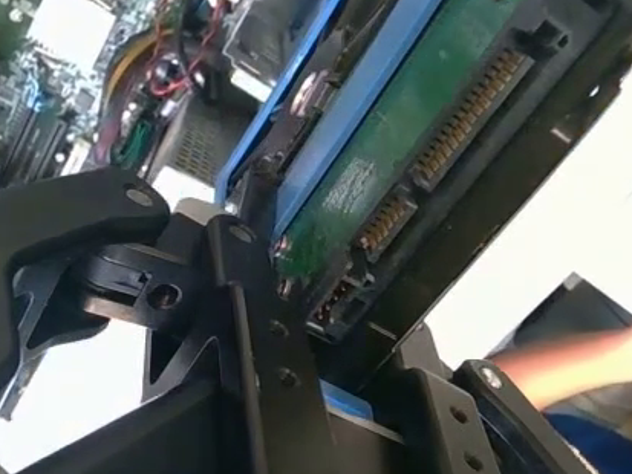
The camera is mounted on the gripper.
Find the depth of the spot at pixel (562,3). 0.095 meters.
How much farther off is the spot at pixel (338,373) than the spot at pixel (13,260)? 0.043 meters.
Which is further off, the spot at pixel (507,361) or the spot at pixel (436,412)? The spot at pixel (507,361).
Depth check: which is nearer the camera, the spot at pixel (531,172) or the spot at pixel (242,453)? The spot at pixel (242,453).
